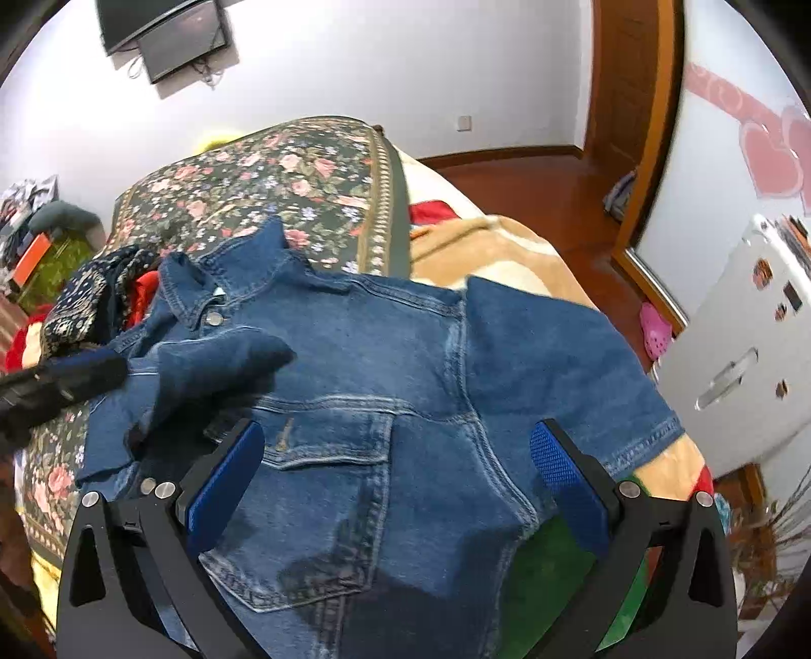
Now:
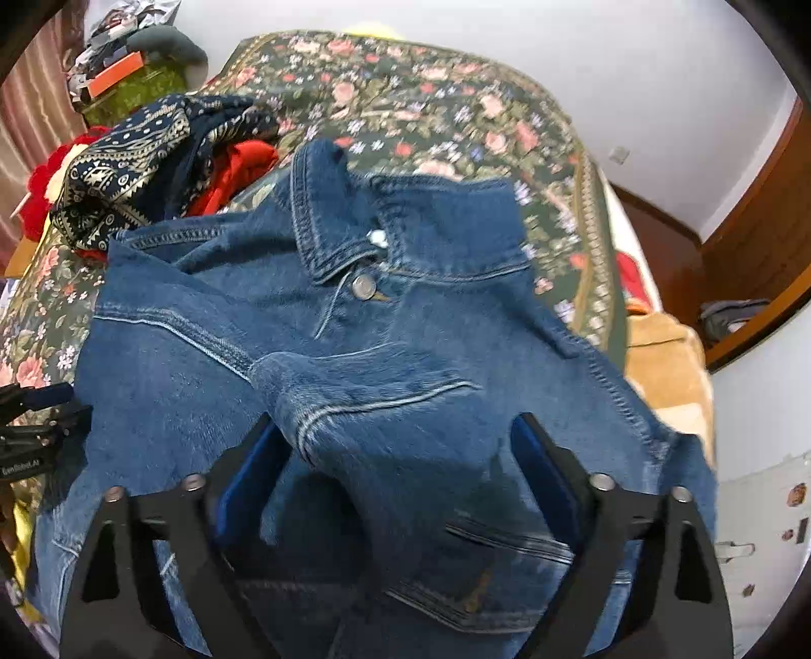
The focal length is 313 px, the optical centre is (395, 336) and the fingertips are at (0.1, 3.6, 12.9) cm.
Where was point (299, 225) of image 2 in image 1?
[171, 303]
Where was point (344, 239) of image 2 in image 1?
[195, 299]
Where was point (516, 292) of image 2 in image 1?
[291, 274]
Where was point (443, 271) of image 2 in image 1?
[250, 288]
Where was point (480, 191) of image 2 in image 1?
[259, 233]
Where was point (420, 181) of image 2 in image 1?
[224, 247]
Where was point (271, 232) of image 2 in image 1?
[164, 315]
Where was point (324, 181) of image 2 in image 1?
[178, 275]
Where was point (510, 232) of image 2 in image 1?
[277, 245]
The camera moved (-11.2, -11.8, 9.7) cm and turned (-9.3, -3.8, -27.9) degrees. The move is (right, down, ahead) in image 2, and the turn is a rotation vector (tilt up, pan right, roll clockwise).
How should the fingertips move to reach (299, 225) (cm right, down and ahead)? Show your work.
In image 1: (171, 303)
Lens distortion: too large to triangulate
Depth by eye ≈ 17.8 cm
Right of the camera ≈ -6.0 cm
Down from the camera ≈ -6.9 cm
Offset = (right, down, depth) − fingertips = (-6.0, -6.9, 17.8) − (0.1, 3.6, 12.9) = (-6.1, -10.5, 4.9) cm
Between the fingers? no
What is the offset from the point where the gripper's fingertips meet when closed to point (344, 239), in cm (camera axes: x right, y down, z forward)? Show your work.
In image 1: (195, 299)
Lens distortion: too large to triangulate
Depth by eye ≈ 18.5 cm
Right of the camera ≈ -3.2 cm
Down from the camera ≈ -6.0 cm
Offset = (right, down, depth) − fingertips = (-3.2, -6.0, 18.5) − (0.1, 3.6, 12.9) = (-3.3, -9.6, 5.6) cm
Between the fingers? no
